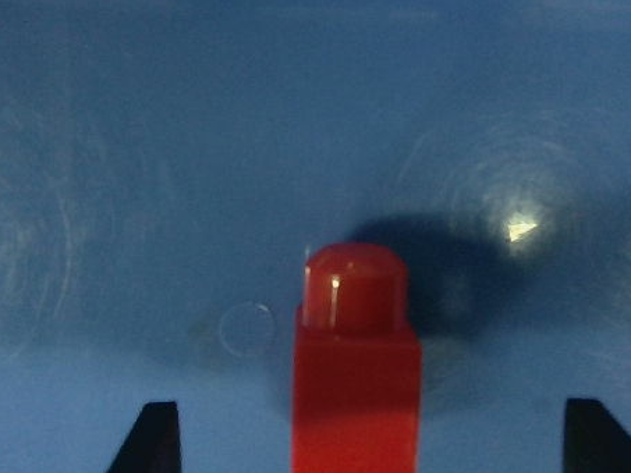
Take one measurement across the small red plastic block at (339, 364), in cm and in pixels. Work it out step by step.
Real size ≈ 3.0 cm
Opposite edges: (294, 363), (419, 368)
Apparent size = √((419 − 294)² + (368 − 363)²) = 125 px
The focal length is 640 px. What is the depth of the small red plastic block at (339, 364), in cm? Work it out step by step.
Depth = focal length × real size / apparent size = 640 × 3.0 / 125 = 15.4 cm
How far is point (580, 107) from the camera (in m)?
0.181
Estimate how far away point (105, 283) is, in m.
0.183
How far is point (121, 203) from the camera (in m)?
0.181
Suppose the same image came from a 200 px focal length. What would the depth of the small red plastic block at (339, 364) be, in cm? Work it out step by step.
Depth = focal length × real size / apparent size = 200 × 3.0 / 125 = 4.8 cm
